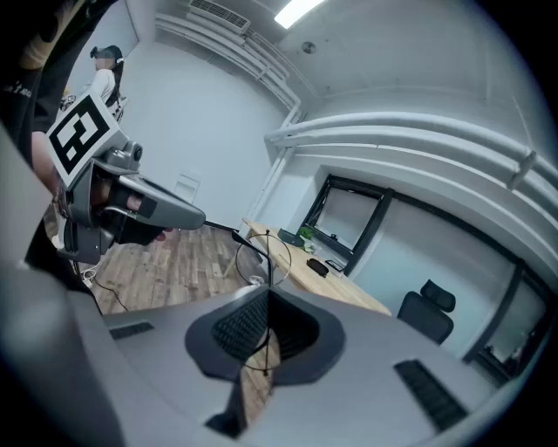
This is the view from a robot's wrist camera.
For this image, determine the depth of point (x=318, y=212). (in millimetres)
2048mm
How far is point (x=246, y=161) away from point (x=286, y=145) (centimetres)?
75.7cm
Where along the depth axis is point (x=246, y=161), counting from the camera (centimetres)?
220.1cm
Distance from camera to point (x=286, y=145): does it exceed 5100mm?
no
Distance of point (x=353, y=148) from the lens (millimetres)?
1310mm
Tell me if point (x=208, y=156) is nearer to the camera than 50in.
no
